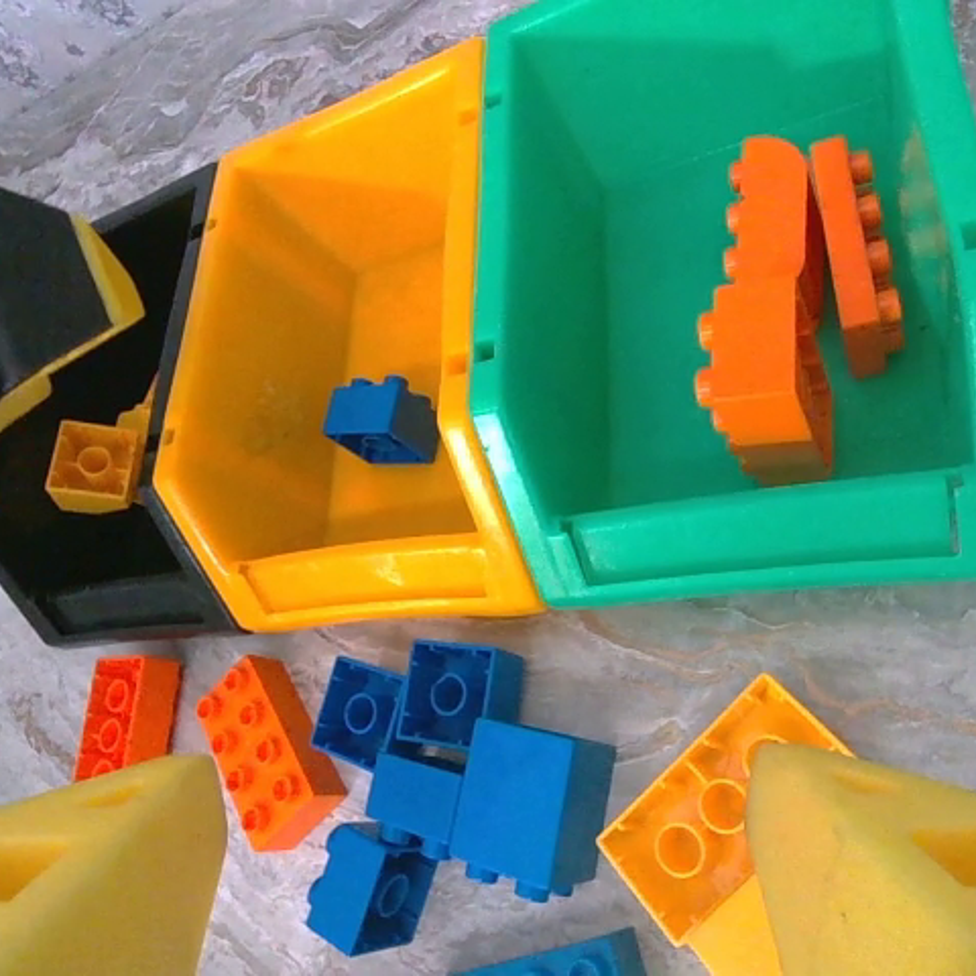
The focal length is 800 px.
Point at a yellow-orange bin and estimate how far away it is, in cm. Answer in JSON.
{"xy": [336, 265], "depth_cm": 35.1}
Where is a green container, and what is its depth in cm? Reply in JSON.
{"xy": [625, 102], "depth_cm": 26.6}
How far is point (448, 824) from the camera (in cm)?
22.4
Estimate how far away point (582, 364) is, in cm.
25.4
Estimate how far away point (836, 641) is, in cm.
21.7
